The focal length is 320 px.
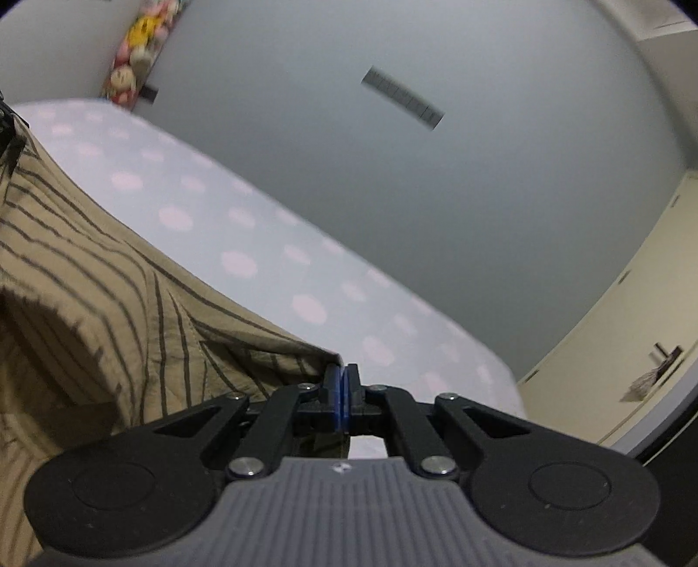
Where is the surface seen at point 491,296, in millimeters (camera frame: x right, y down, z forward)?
(729, 18, 1520)

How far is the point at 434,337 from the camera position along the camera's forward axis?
0.797 m

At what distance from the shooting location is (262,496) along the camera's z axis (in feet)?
0.152

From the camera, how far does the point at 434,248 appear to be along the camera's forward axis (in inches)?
56.40

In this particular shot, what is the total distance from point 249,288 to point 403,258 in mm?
1043

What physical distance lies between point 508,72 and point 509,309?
46.83 inches

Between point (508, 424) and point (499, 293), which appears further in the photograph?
point (499, 293)

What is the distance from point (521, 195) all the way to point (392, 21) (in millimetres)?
993

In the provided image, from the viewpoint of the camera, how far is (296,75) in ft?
3.708

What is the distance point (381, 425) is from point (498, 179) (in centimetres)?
147.6

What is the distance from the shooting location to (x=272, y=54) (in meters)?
1.081

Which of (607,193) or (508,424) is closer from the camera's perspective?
(508,424)

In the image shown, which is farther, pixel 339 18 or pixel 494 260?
pixel 494 260

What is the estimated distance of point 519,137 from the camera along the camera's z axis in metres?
1.185

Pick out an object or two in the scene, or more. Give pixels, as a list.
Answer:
- striped shirt (108,284)

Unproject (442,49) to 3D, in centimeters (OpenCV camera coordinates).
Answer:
(40.4, -105.0, 104.9)

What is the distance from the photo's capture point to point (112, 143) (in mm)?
554

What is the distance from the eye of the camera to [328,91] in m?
1.159
